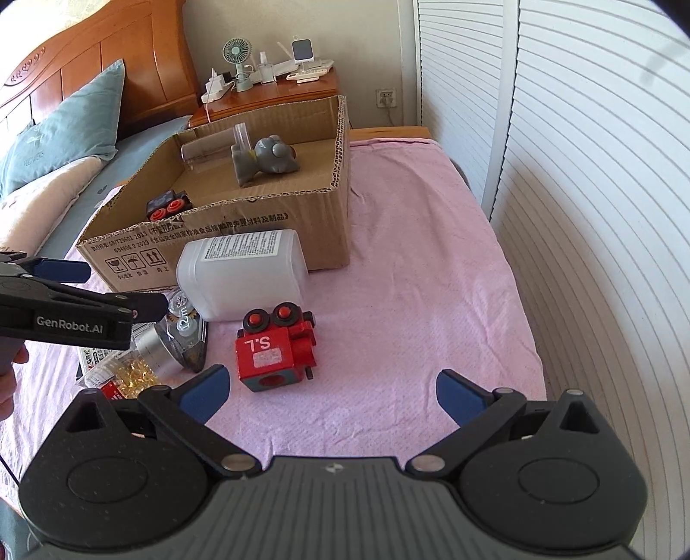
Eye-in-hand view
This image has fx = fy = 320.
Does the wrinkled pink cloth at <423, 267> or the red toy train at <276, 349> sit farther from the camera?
The wrinkled pink cloth
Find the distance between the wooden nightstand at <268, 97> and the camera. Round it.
82 cm
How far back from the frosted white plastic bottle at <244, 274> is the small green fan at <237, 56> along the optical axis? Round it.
65 cm
